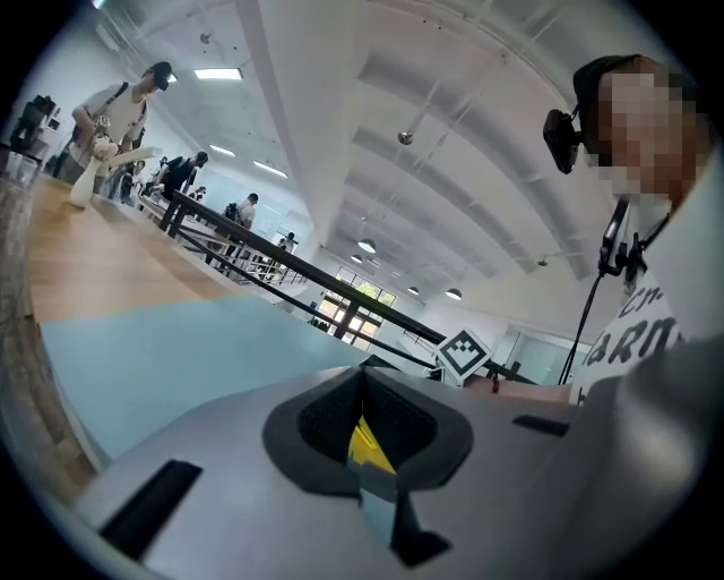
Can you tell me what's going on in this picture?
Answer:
A fisheye view from a gripper shows a bright, white-ceilinged hall where several people stand at tables along a dark railing, with a person in a cap close by on the right.
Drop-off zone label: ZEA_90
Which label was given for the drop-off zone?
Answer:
ZEA_90
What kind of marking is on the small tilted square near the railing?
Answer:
A black-and-white blocky marker pattern
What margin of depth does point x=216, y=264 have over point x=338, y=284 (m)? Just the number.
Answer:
1.22
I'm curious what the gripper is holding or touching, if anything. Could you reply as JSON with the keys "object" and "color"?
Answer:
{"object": "small item of unclear type between the jaws", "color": "yellow"}
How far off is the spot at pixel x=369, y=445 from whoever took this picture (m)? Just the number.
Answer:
0.25
